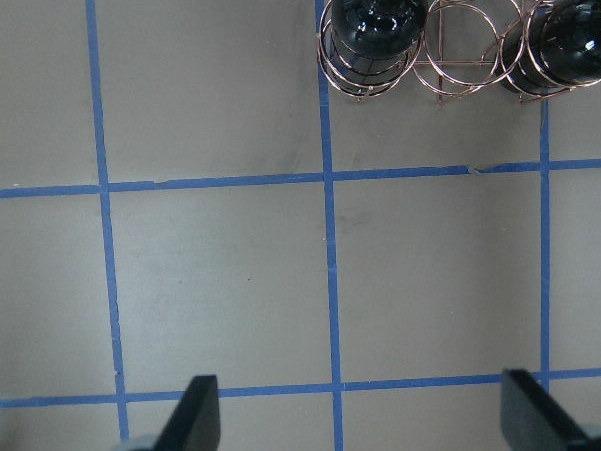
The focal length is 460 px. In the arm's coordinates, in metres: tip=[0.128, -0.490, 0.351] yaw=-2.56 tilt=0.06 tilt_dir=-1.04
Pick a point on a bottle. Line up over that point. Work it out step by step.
Bottle: pixel (585, 40)
Spot straight below the gripper: (333, 253)
Error right in the picture ≈ 0.183 m
Error up in the picture ≈ 0.174 m
Picture right, in the arm's axes = (cos(yaw), sin(yaw)) = (cos(-2.56), sin(-2.56)) = (-0.836, -0.549)
Picture up, in the arm's axes = (-sin(yaw), cos(yaw)) = (0.549, -0.836)
Move = error right × picture right + error up × picture up = 0.183 × (-0.836, -0.549) + 0.174 × (0.549, -0.836) = (-0.057, -0.246) m
Target = tip + move = (0.128, -0.490) + (-0.057, -0.246) = (0.071, -0.736) m
Distance to move = √((-0.057)² + (-0.246)²) = 0.253 m
Lined up before the move (within 0.02 m)? 0.253 ≥ 0.02, so no
